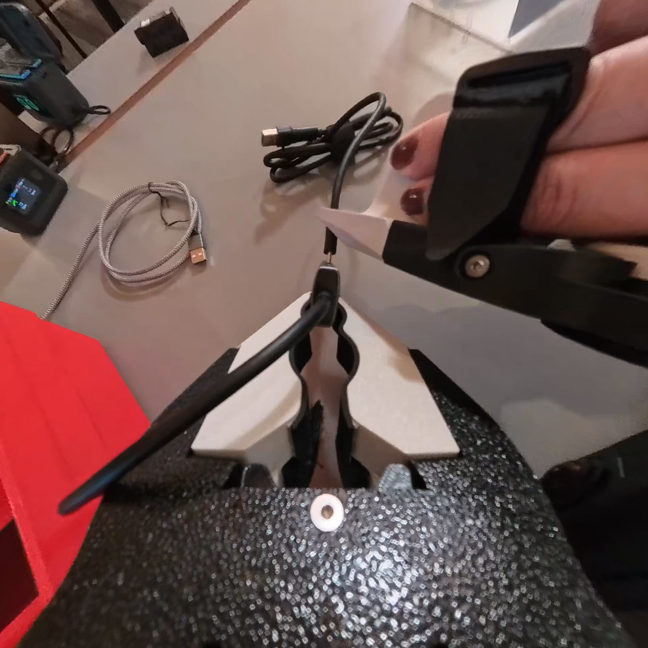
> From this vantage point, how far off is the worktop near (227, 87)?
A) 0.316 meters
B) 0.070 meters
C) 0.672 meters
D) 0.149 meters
A
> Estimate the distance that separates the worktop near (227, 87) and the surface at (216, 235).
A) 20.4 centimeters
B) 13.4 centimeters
A
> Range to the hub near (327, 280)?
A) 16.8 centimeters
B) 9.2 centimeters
B
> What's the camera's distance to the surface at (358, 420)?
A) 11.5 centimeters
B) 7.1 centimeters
B
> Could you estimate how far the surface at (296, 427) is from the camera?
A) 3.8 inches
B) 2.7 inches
B
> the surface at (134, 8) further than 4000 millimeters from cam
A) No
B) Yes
A
